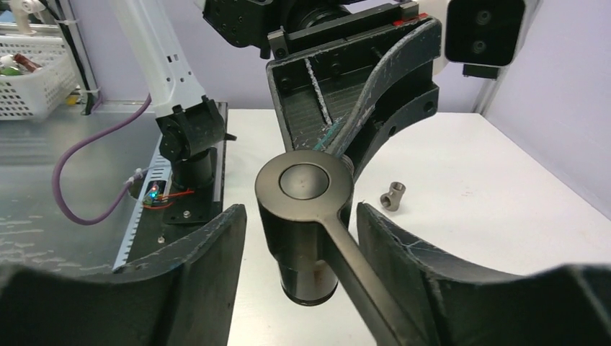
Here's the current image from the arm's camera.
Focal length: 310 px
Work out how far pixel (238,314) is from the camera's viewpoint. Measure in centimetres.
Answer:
36.8cm
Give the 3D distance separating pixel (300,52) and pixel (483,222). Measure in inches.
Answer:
19.5in
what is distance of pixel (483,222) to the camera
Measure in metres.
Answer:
0.531m
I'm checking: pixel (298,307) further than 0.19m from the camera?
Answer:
Yes
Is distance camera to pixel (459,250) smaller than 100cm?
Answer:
Yes
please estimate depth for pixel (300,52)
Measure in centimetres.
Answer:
17.7cm
